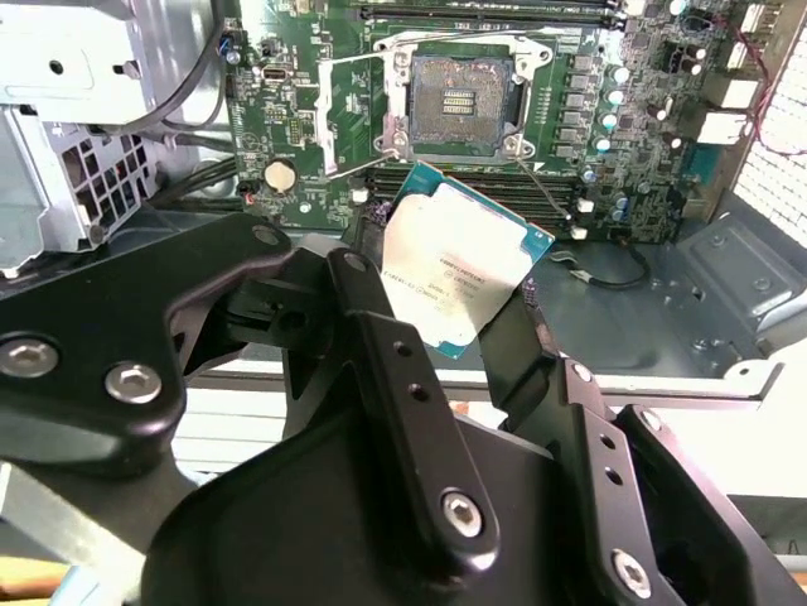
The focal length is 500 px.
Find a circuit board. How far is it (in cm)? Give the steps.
Pixel: (570, 95)
Endpoints: (231, 121), (696, 121)
Span in pixels = 696 - 231 = 465 px
Actual span ~ 28.4 cm
Distance from the camera = focal length * actual span / span in pixels = 500 * 28.4 / 465 = 30.5 cm
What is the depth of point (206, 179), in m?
0.35
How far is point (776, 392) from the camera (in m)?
0.23
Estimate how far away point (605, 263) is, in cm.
33.5
